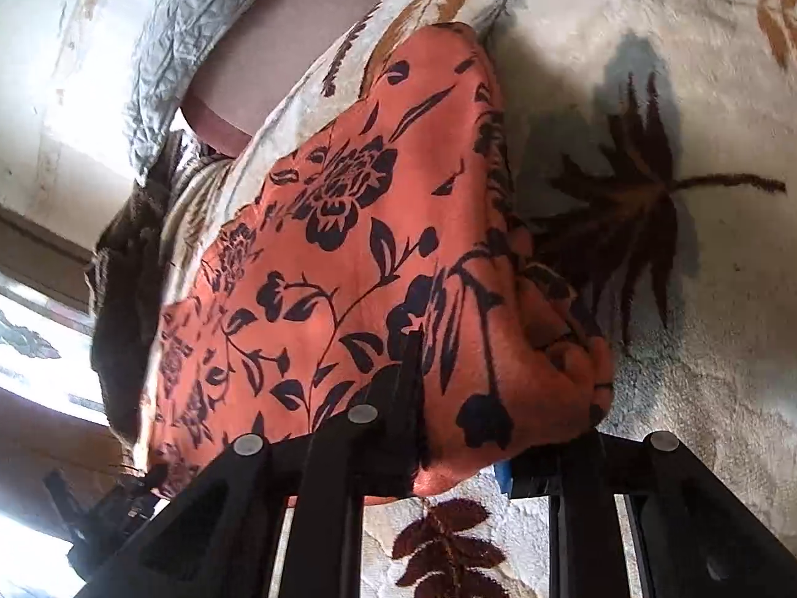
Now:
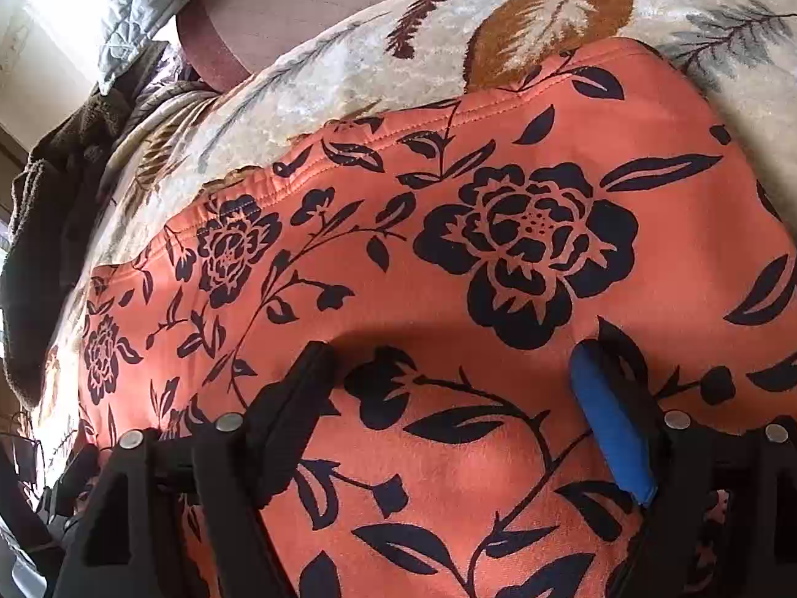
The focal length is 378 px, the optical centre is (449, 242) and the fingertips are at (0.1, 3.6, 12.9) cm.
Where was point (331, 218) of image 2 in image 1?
[273, 218]
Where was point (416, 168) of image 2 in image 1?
[313, 172]
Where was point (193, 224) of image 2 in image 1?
[216, 252]
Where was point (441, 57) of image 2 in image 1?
[349, 87]
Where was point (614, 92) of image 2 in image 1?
[405, 74]
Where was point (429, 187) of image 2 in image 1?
[314, 181]
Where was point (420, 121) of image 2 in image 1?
[316, 142]
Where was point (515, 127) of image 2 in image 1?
[361, 124]
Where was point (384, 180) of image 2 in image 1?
[298, 185]
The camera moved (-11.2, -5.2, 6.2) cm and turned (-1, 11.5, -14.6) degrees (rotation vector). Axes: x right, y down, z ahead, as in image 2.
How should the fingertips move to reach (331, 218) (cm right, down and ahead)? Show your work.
Match in image 1: (273, 218)
Lens distortion: too large to triangulate
Estimated depth ≈ 16.2 cm
Right of the camera ≈ -5.2 cm
Down from the camera ≈ -1.1 cm
Offset = (right, down, depth) - fingertips = (-5.2, -1.1, 16.2) - (0.1, 3.6, 12.9) = (-5.3, -4.7, 3.3) cm
If I closed now, would that point be between the fingertips? no
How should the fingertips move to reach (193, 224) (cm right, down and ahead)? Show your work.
Match in image 1: (216, 252)
Lens distortion: too large to triangulate
Estimated depth ≈ 19.9 cm
Right of the camera ≈ -16.2 cm
Down from the camera ≈ -1.1 cm
Offset = (right, down, depth) - fingertips = (-16.2, -1.1, 19.9) - (0.1, 3.6, 12.9) = (-16.3, -4.7, 7.0) cm
If I closed now, would that point be between the fingertips? no
